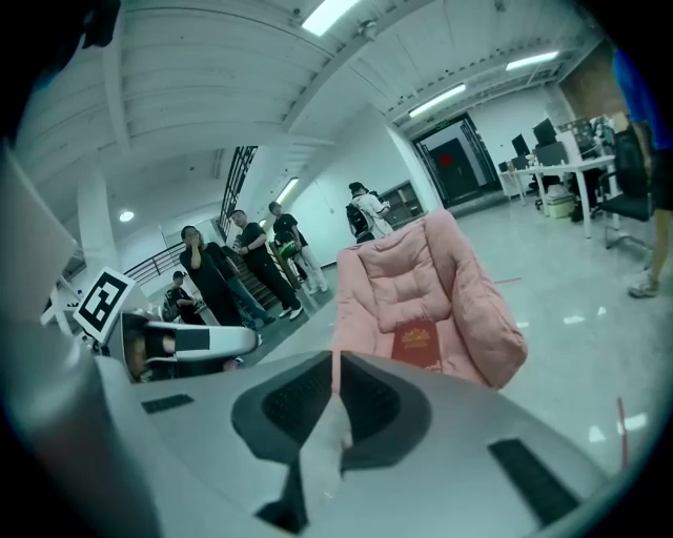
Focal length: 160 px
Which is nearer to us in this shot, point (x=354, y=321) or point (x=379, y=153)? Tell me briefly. Point (x=354, y=321), by the look of it.
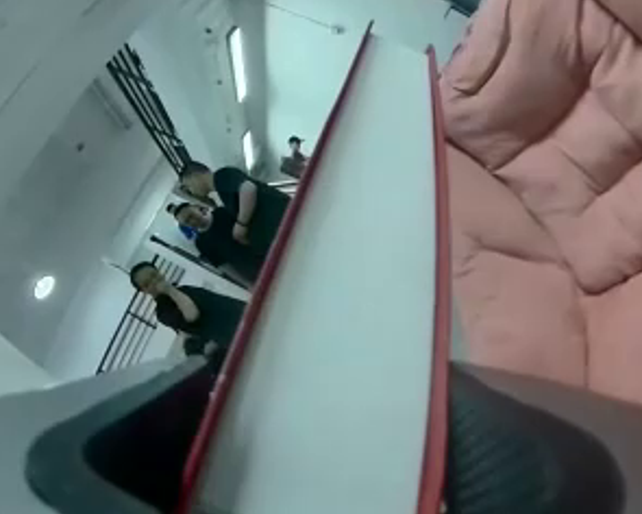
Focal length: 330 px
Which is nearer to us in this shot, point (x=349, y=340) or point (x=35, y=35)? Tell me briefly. Point (x=349, y=340), by the look of it.
